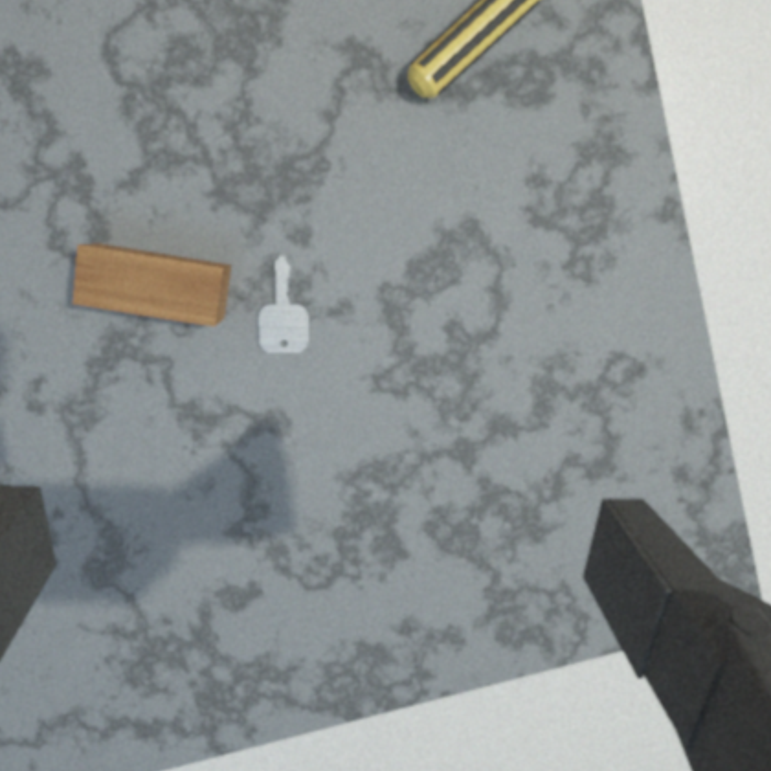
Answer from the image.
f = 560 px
Report the horizontal and vertical correction that brings the gripper in line with the block located at (151, 283). (Unit: millimeters)
75 millimetres left, 5 millimetres up
Report the horizontal and vertical correction that brings the gripper in line with the screwdriver located at (500, 10). (Unit: millimeters)
72 millimetres right, 113 millimetres up
Report the horizontal and vertical correction that brings the gripper in line with the spot at pixel (331, 48). (Unit: millimeters)
3 millimetres right, 100 millimetres up
